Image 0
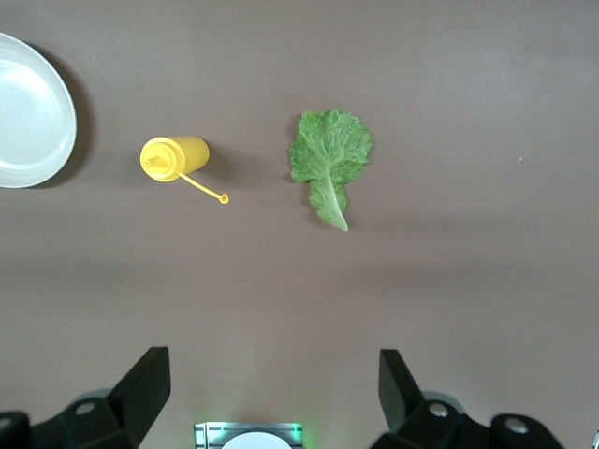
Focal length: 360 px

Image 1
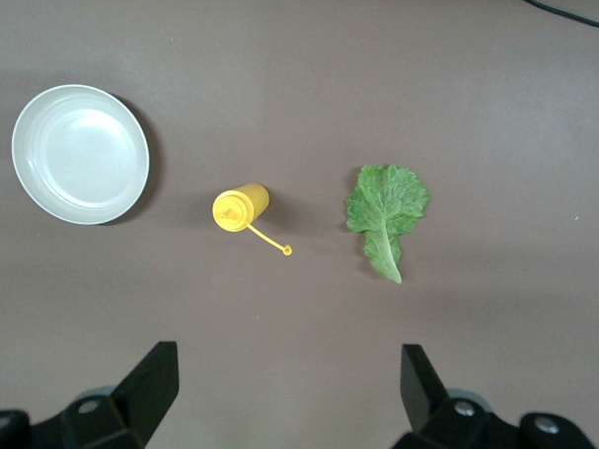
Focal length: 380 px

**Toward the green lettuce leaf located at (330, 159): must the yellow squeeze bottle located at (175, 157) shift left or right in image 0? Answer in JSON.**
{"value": "right"}

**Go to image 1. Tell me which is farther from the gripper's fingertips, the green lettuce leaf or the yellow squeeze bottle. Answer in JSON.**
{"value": "green lettuce leaf"}

